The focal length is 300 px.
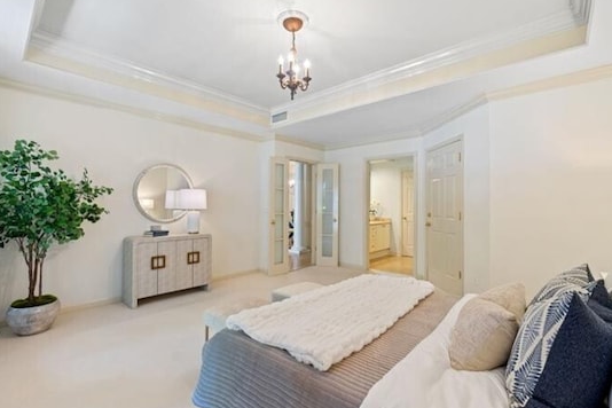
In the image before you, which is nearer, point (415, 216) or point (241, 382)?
point (241, 382)

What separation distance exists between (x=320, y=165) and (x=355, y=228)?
4.70 ft

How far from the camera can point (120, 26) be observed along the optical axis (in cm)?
248

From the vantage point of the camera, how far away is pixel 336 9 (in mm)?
2270

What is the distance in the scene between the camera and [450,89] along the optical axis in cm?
311

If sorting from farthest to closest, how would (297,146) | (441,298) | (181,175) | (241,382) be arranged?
(297,146), (181,175), (441,298), (241,382)

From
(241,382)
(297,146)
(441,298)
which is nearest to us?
(241,382)

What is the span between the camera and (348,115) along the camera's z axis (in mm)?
4007

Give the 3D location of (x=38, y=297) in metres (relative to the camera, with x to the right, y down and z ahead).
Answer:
(-2.60, 0.91, 2.93)

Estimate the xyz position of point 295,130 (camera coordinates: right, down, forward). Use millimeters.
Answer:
(-170, -1184, 4813)

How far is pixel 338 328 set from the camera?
1.51 meters

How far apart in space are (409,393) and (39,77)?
13.0ft

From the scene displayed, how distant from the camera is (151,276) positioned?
362cm

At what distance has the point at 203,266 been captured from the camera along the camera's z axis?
162 inches

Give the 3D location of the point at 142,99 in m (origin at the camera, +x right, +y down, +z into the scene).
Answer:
(-1.89, -1.21, 3.47)

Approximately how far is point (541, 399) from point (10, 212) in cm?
378

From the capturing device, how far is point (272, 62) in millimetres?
3125

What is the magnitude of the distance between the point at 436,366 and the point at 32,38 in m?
3.74

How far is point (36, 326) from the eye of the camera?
2.73m

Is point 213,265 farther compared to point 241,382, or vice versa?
point 213,265

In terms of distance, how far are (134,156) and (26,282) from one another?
5.71 feet

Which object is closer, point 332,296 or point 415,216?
point 332,296

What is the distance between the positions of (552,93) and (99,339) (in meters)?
4.75
